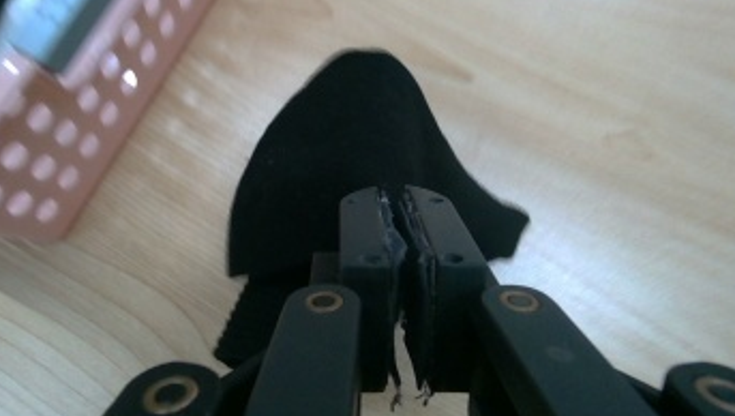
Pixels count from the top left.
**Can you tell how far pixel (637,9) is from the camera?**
Approx. 21.5 cm.

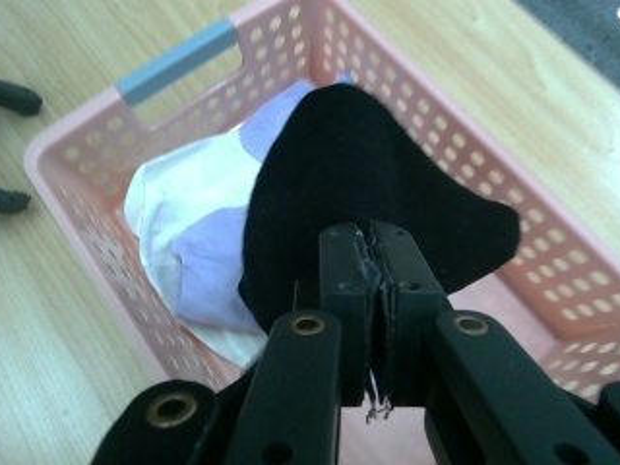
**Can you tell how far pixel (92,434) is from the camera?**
Approx. 26.7 cm.

